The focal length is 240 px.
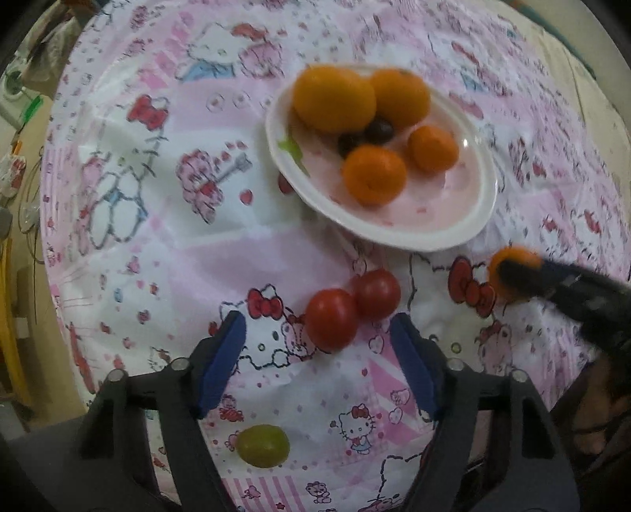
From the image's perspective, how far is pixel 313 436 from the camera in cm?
12.7

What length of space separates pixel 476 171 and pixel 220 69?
0.253m

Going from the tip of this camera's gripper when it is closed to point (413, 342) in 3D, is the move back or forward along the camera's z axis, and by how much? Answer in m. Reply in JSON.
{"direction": "back", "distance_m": 0.045}

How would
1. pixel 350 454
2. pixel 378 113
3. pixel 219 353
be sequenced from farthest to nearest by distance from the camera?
pixel 378 113 > pixel 350 454 > pixel 219 353

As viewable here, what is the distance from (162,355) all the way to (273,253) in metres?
0.100

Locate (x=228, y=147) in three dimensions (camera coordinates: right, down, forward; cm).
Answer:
(-6.3, -7.5, 15.2)

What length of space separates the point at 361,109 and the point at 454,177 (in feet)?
0.340

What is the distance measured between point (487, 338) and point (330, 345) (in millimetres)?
138

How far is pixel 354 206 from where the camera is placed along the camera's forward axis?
6.33 inches

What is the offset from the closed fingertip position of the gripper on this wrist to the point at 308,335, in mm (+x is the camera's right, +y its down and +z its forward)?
(-5, 14, 6)

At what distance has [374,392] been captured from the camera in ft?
0.464

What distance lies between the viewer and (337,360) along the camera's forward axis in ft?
0.478

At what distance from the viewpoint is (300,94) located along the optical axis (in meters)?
0.146

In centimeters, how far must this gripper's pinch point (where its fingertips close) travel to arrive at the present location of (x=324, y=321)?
0.6

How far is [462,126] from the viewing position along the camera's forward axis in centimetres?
18.5

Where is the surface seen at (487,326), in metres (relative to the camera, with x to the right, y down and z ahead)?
(0.143, 0.062, 0.161)

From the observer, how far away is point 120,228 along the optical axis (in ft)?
0.408

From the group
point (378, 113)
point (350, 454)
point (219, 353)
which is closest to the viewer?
point (219, 353)

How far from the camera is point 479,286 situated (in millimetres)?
167

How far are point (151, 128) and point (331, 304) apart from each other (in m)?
0.186

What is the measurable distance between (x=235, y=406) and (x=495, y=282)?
176mm

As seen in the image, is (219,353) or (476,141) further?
(476,141)

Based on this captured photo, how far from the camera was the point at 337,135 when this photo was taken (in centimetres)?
17.6

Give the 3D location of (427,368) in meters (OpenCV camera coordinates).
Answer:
(0.038, 0.040, 0.071)

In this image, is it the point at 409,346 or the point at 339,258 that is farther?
the point at 339,258

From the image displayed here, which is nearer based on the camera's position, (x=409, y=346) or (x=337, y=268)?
(x=409, y=346)

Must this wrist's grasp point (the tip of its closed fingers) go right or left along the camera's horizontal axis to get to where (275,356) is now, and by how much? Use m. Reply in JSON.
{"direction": "left", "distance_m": 0.026}
